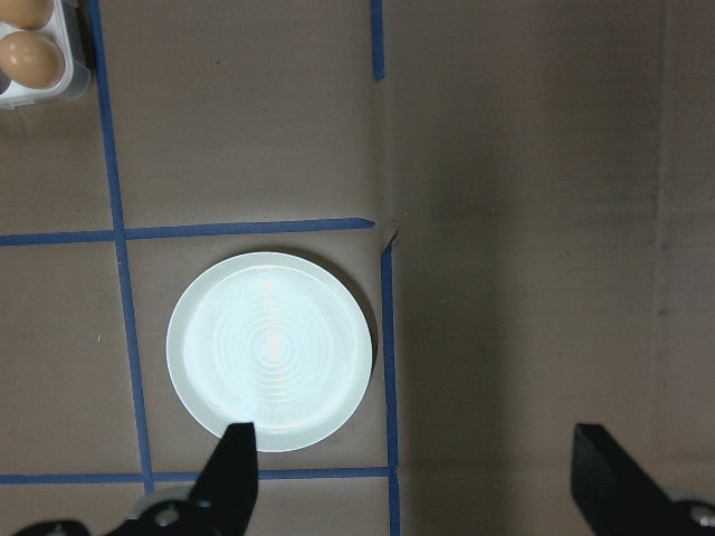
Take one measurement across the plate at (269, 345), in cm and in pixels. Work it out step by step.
Real span ≈ 18.4 cm
Opposite edges: (171, 317), (367, 383)
Span in the image = √((367 - 171)² + (383 - 317)²) = 207 px
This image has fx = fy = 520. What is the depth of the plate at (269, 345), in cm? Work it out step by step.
Depth = focal length × real span / span in the image = 520 × 18.4 / 207 = 46.2 cm
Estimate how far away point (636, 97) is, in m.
0.426
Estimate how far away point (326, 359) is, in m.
0.468
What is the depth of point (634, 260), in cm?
44.7
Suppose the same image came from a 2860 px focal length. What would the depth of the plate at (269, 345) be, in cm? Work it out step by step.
Depth = focal length × real span / span in the image = 2860 × 18.4 / 207 = 254.2 cm
